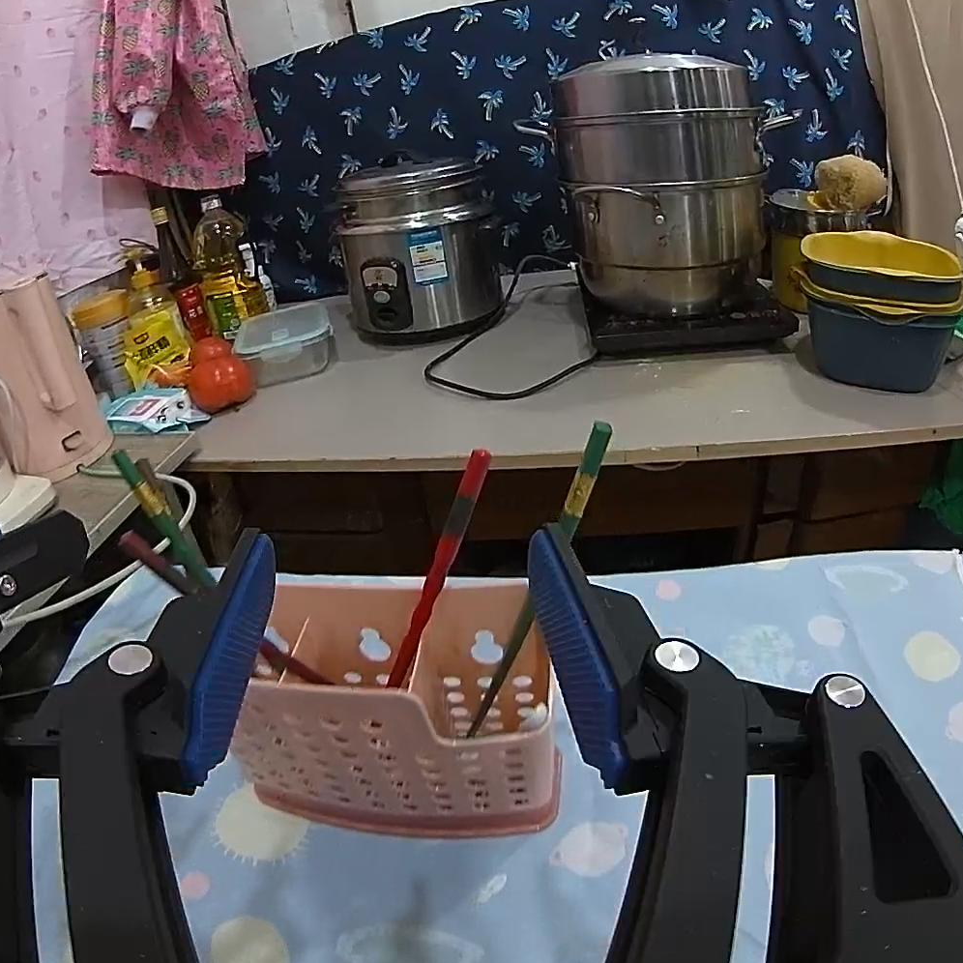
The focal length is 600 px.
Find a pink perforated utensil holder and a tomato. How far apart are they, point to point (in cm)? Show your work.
Pink perforated utensil holder: at (357, 754), depth ≈ 24.2 cm
Tomato: at (217, 384), depth ≈ 79.1 cm
Offset across the image ≈ 29.3 cm
Depth offset = 79.1 - 24.2 = 54.9 cm
Total distance = sqrt(offset across the image^2 + depth offset^2) = sqrt(29.3^2 + 54.9^2) = 62.2 cm
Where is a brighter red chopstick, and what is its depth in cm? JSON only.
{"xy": [481, 458], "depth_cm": 24.9}
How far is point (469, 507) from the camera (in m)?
0.251
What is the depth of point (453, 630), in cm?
27.5
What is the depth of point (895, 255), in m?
0.554
